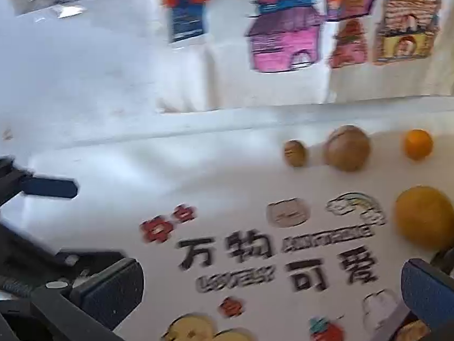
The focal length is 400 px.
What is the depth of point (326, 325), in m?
0.299
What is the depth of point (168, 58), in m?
0.387
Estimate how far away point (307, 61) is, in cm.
41.6
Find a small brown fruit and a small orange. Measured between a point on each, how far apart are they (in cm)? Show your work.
Small brown fruit: pixel (348, 145), depth ≈ 40.4 cm
Small orange: pixel (417, 141), depth ≈ 42.6 cm
Difference in the image plane ≈ 8.4 cm
Depth difference = 42.6 - 40.4 = 2.2 cm
Distance = √(difference in the image plane² + depth difference²) = √(8.4² + 2.2²) = 8.7 cm
